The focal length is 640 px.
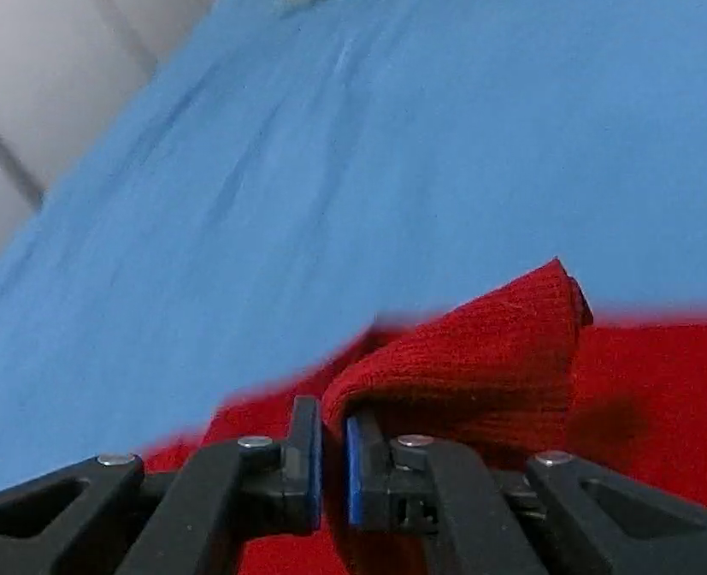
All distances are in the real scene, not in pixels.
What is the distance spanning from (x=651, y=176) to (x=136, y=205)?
54.5cm

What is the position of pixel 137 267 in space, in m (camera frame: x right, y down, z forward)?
(-0.195, -0.018, 0.552)

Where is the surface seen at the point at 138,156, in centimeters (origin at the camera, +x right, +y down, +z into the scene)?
(-28.4, -17.4, 80.1)

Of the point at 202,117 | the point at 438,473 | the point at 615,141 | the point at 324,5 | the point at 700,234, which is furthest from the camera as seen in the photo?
the point at 324,5

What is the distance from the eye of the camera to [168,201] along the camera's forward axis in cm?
63.8

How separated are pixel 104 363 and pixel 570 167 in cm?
35.4

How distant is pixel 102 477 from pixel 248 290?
0.35 metres

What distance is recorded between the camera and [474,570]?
0.06 m

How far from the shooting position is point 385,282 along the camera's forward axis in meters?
0.36

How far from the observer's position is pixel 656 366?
0.769ft

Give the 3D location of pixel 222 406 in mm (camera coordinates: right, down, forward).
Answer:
(-72, 66, 345)

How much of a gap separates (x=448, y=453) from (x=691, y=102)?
348 mm

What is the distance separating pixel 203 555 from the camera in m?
0.07

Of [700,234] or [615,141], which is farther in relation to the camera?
[615,141]

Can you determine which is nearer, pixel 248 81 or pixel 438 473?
pixel 438 473

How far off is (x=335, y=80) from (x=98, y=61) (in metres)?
0.84

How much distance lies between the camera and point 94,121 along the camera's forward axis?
4.054 feet

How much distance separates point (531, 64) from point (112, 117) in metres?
1.05

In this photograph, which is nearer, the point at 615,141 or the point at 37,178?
the point at 615,141

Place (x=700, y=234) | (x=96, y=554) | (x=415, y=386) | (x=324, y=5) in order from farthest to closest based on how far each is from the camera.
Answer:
(x=324, y=5) → (x=700, y=234) → (x=415, y=386) → (x=96, y=554)

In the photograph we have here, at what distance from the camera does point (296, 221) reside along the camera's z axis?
47.5 centimetres

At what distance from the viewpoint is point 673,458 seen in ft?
0.66

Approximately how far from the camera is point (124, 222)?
0.66 metres
